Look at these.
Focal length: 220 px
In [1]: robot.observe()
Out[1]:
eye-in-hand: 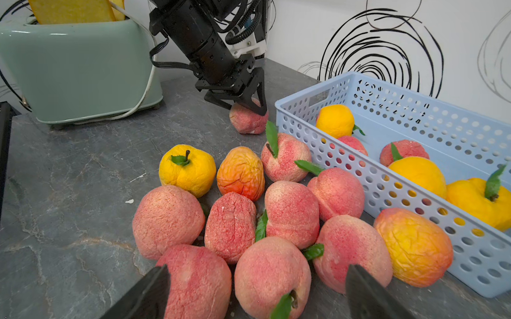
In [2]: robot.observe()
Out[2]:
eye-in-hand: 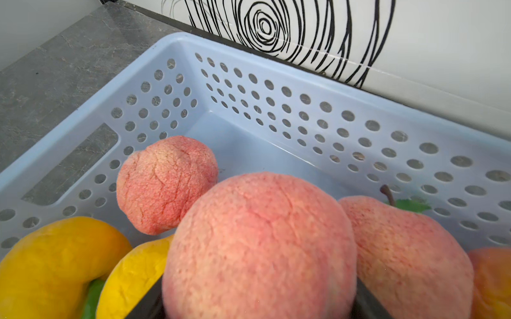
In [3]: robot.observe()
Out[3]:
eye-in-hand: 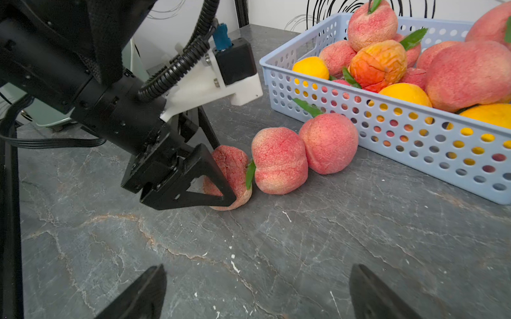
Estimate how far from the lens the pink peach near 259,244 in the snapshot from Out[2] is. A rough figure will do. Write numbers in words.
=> Sixty-two millimetres
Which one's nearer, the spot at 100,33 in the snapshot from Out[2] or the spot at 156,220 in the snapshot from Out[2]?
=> The spot at 156,220 in the snapshot from Out[2]
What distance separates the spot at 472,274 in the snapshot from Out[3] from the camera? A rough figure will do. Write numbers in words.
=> One hundred eighty-five millimetres
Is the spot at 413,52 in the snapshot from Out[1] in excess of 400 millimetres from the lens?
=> Yes
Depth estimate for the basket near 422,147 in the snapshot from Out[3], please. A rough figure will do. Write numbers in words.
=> Two hundred thirty-five millimetres
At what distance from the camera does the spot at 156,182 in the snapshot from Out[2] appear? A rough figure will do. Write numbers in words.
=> One hundred forty millimetres
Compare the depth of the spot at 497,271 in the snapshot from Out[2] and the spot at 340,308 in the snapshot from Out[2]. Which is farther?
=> The spot at 497,271 in the snapshot from Out[2]
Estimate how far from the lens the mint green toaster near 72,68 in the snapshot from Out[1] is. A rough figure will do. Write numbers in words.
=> Three hundred seventy-one millimetres
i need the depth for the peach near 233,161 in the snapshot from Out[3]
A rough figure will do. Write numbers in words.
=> Two hundred forty-eight millimetres
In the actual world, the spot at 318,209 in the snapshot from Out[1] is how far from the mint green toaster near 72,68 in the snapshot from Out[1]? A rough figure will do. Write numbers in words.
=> Four hundred fifty-two millimetres
